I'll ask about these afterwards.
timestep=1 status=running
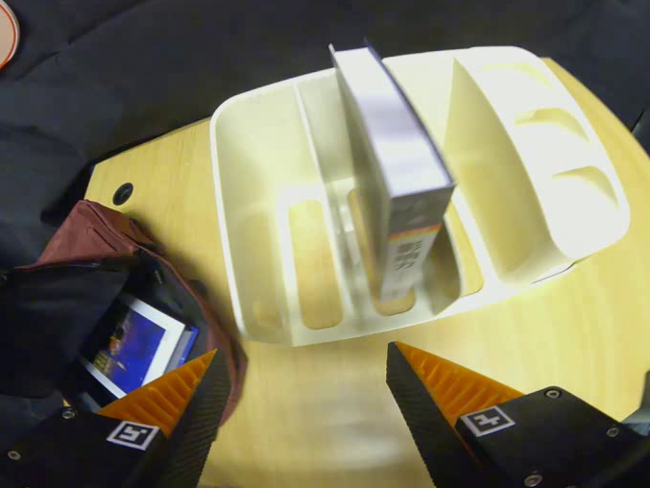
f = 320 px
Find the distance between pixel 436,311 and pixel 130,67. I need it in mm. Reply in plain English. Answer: I'd say 567 mm.
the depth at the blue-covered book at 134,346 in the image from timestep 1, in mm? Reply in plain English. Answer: That's 321 mm.
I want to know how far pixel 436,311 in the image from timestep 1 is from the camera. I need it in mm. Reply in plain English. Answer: The depth is 306 mm.
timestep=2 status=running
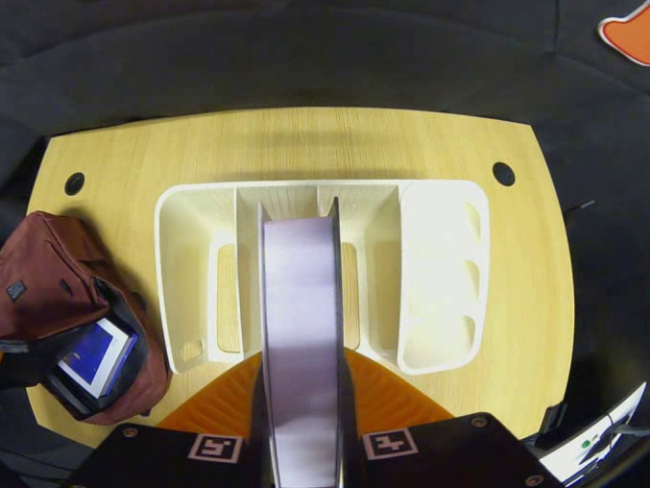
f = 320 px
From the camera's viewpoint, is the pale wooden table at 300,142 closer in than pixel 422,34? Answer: no
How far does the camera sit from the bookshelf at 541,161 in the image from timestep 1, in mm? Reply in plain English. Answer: It's roughly 195 mm from the lens.
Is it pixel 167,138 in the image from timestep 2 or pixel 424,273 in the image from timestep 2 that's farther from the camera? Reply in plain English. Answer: My answer is pixel 167,138 in the image from timestep 2.
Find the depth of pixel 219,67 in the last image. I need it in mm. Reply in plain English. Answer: Around 316 mm.
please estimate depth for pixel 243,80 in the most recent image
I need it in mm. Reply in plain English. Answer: Depth: 359 mm.
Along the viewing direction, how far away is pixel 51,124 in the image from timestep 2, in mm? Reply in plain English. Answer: Close to 369 mm.
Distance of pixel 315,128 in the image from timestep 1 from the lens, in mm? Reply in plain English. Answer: Looks like 301 mm.
